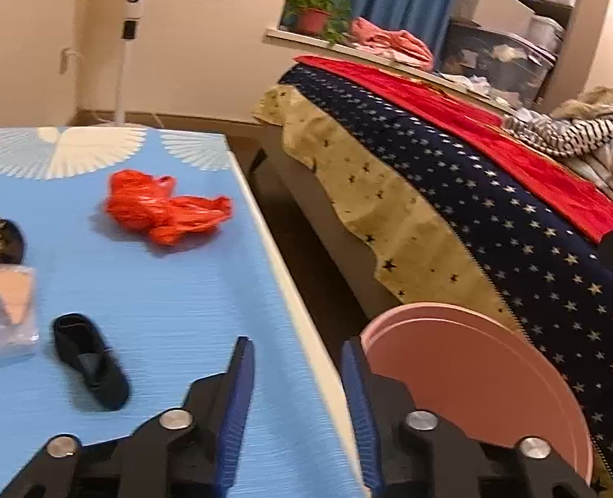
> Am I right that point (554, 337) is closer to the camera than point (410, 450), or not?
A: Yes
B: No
B: No
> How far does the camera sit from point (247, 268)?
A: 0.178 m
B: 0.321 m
B: 0.321 m
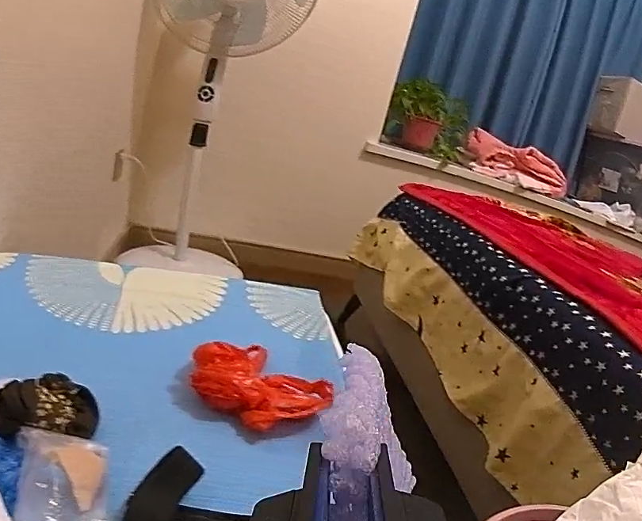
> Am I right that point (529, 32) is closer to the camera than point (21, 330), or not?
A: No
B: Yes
A: No
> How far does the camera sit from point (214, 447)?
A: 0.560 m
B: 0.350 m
B: 0.350 m
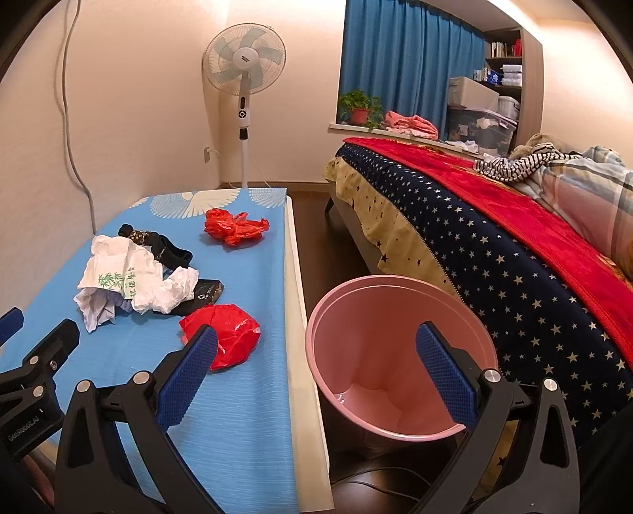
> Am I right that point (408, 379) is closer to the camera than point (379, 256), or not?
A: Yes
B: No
A: Yes
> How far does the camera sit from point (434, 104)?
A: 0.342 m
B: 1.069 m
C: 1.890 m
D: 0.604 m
C: 1.890 m
